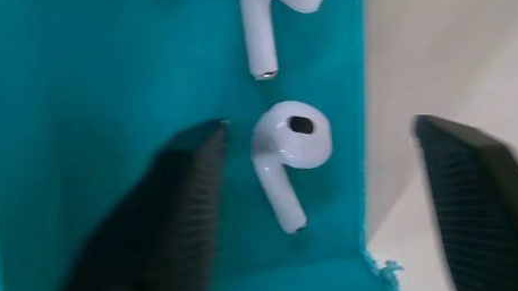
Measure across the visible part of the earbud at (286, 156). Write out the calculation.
Physical size ≈ 2.9 cm
Edge pixels: (270, 201), (306, 104)
Apparent size = √((306 − 270)² + (201 − 104)²) = 103 px
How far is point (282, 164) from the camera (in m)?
0.120
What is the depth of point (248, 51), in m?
0.115
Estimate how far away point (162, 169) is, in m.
0.074
